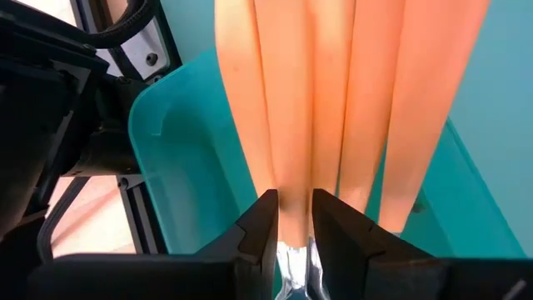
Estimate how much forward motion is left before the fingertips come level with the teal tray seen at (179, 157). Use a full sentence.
The teal tray seen at (179, 157) lies ahead of the gripper tips, along the gripper axis, by 64 mm.
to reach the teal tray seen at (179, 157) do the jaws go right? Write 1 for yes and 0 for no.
0
